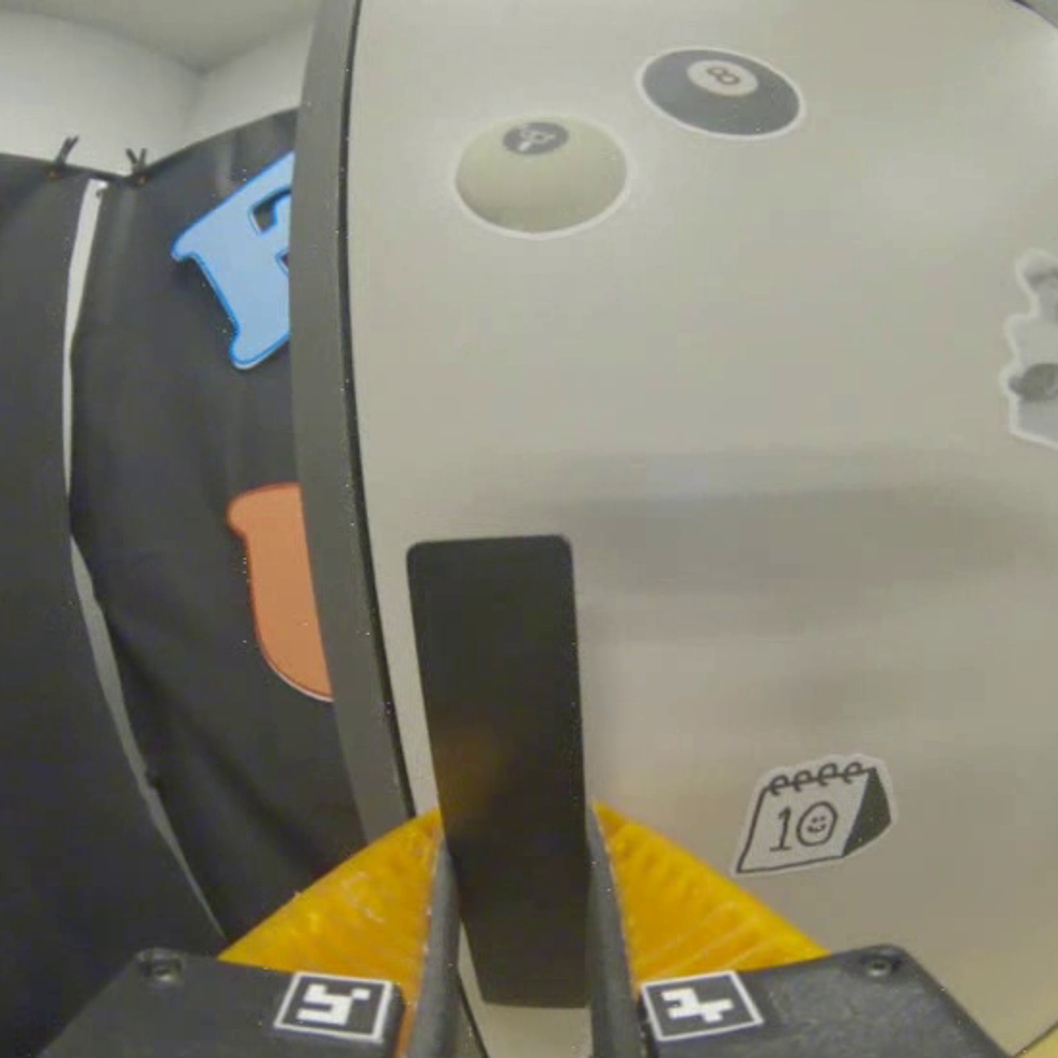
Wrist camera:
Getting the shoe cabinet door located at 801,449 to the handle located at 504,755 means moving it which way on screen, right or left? Left
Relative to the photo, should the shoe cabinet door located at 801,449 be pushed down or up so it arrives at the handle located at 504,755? Down
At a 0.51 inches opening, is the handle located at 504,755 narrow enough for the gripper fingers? No
